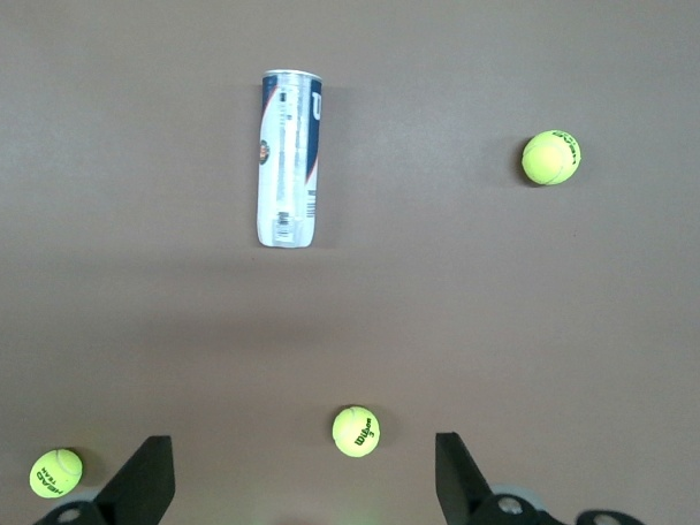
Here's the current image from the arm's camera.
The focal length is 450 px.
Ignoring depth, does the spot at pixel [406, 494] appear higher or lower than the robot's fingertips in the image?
Lower
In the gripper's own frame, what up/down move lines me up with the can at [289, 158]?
Up 6.3 inches
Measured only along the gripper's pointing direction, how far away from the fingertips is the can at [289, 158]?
15.8 inches
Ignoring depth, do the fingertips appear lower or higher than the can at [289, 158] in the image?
Lower
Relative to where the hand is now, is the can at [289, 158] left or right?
Left
